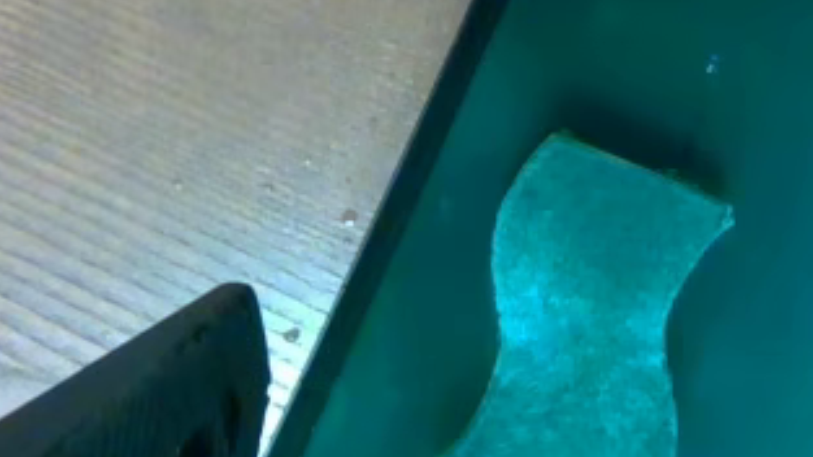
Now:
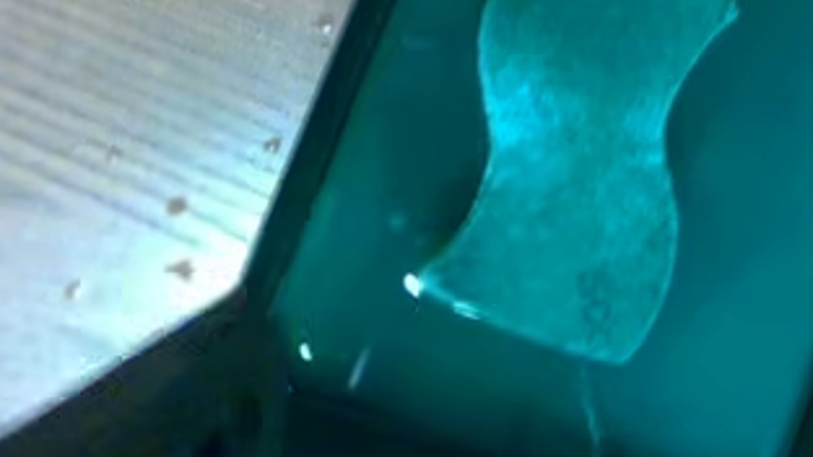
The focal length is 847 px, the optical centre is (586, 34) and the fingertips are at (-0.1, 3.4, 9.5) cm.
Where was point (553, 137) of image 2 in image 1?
[559, 338]
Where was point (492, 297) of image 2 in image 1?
out of view
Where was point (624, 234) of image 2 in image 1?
[625, 437]
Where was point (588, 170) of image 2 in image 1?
[591, 371]
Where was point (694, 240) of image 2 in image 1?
[695, 442]
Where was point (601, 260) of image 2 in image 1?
out of view
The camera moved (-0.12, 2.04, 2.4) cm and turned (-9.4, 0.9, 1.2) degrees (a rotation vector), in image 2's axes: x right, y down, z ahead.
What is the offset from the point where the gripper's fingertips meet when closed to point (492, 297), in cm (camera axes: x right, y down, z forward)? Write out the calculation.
In image 1: out of view, so can't triangulate
Depth ≈ 24.2 cm
Right of the camera = (x − centre x) × depth ÷ focal length = (492 − 586) × 24.2 ÷ 847 = -2.7 cm
Down from the camera = (y − centre y) × depth ÷ focal length = (297 − 34) × 24.2 ÷ 847 = 7.5 cm
From the fingertips = (right, down, depth) − fingertips = (-2.7, 7.5, 24.2) − (-0.1, 3.4, 9.5) = (-2.6, 4.1, 14.7) cm
Is that point where the fingertips would close? no
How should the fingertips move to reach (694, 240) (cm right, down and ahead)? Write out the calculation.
In image 1: (695, 442)
Lens distortion: small, but there's too little parallax to triangulate reliably
Depth ≈ 27.8 cm
Right of the camera = (x − centre x) × depth ÷ focal length = (694 − 586) × 27.8 ÷ 847 = 3.5 cm
Down from the camera = (y − centre y) × depth ÷ focal length = (240 − 34) × 27.8 ÷ 847 = 6.8 cm
From the fingertips = (right, down, depth) − fingertips = (3.5, 6.8, 27.8) − (-0.1, 3.4, 9.5) = (3.6, 3.4, 18.3) cm
Is that point where the fingertips would close? no
